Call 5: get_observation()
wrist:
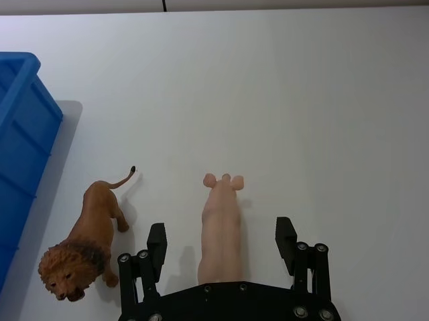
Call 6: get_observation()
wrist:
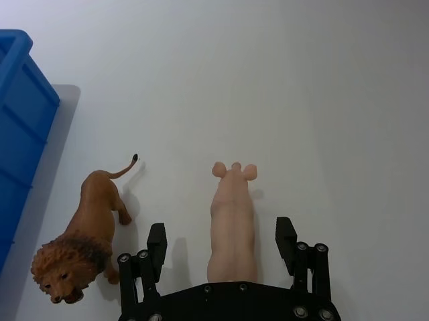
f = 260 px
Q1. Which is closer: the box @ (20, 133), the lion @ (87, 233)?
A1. Checking the box @ (20, 133) against the lion @ (87, 233), the one with less depth is the lion.

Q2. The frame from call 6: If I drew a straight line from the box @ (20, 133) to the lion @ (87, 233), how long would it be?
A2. The actual distance between the box @ (20, 133) and the lion @ (87, 233) is close to 126 millimetres.

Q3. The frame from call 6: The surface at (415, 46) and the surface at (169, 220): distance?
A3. The Euclidean distance from the surface at (415, 46) to the surface at (169, 220) measures 328 millimetres.

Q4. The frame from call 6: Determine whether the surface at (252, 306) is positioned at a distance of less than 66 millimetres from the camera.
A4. Nope

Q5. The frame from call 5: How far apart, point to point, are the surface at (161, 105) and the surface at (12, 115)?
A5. distance from the surface at (161, 105) to the surface at (12, 115) is roughly 141 millimetres

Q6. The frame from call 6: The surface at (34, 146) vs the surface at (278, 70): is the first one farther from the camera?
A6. Nope

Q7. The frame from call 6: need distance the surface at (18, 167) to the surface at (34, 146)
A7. The surface at (18, 167) and the surface at (34, 146) sit about 28 millimetres from each other.

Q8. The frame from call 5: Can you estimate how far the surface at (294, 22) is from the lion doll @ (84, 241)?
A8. Between the lion doll @ (84, 241) and the surface at (294, 22), the distance is 387 millimetres.

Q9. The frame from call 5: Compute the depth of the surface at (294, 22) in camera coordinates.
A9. The z-distance from the camera to the surface at (294, 22) is 380 millimetres.

